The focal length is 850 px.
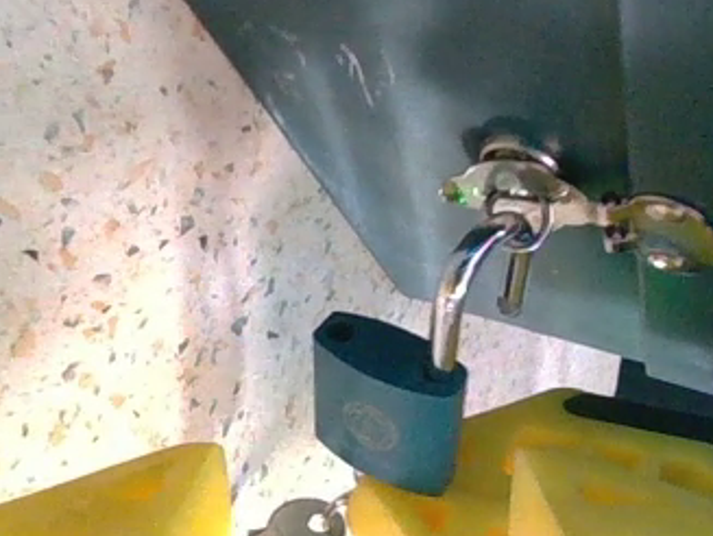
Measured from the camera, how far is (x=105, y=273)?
4.46 inches

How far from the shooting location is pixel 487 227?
4.73 inches

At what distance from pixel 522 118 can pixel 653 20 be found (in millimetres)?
28

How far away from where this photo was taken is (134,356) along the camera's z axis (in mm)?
124

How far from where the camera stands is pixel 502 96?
104mm

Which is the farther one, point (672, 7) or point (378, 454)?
point (378, 454)

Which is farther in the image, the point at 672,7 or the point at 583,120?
the point at 583,120

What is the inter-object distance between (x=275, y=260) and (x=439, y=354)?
0.04 meters

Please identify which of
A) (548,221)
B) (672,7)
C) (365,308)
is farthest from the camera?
(365,308)

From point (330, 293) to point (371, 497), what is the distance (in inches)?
1.74

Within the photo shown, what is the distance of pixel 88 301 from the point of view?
0.11 metres

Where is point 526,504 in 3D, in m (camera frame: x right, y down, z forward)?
(0.017, 0.023, 0.088)

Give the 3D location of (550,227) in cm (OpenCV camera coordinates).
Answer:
(2.9, -0.6, 12.5)

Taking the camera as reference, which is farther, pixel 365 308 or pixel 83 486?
pixel 365 308

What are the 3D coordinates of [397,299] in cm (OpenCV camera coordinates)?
(1.0, 0.7, 20.7)

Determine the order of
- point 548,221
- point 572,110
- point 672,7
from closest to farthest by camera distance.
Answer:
point 672,7 < point 572,110 < point 548,221

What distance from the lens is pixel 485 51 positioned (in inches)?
3.77

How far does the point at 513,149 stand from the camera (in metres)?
0.11

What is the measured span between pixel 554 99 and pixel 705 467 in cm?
7.6

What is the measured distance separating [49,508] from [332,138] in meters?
0.08

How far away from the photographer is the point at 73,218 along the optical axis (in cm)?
10.5

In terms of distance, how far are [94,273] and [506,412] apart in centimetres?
8.0

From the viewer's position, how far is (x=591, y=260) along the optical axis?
5.62 inches
